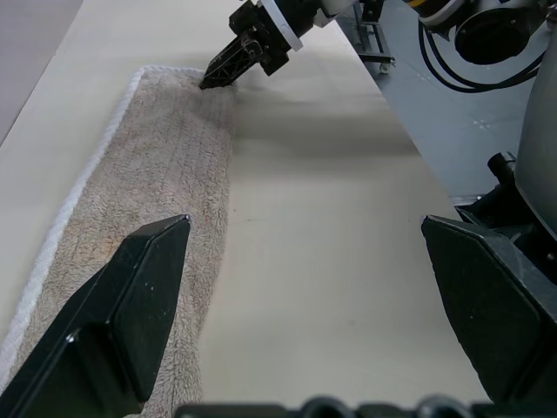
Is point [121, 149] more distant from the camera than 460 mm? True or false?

false

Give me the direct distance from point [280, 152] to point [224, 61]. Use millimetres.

roughly 111 mm

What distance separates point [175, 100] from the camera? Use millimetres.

roughly 352 mm

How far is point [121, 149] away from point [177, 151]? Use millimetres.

roughly 48 mm

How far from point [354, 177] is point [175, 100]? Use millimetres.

roughly 198 mm

